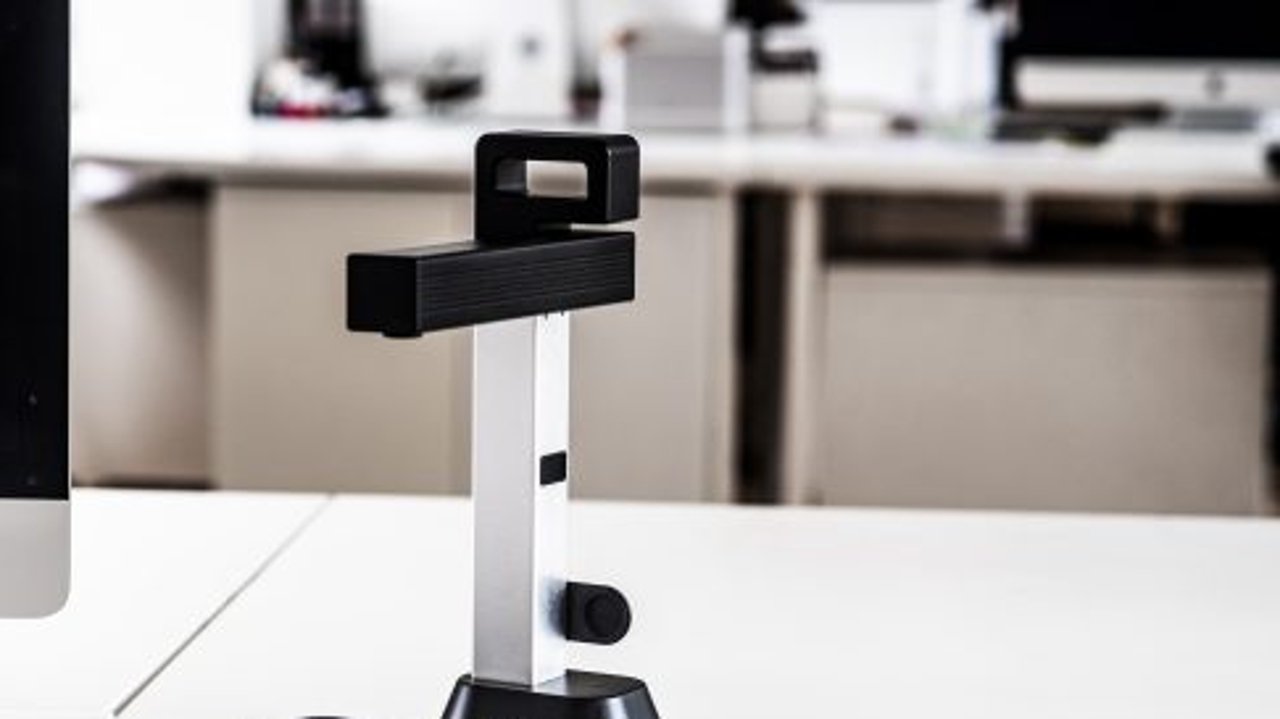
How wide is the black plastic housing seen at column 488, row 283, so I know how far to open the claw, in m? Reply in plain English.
It measures about 0.03 m.
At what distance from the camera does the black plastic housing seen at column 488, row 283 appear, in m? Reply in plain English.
About 1.74 m from the camera.
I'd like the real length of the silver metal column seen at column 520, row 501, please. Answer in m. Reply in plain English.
Roughly 0.16 m at its longest.
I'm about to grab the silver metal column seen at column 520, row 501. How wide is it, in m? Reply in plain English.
0.04 m, roughly.
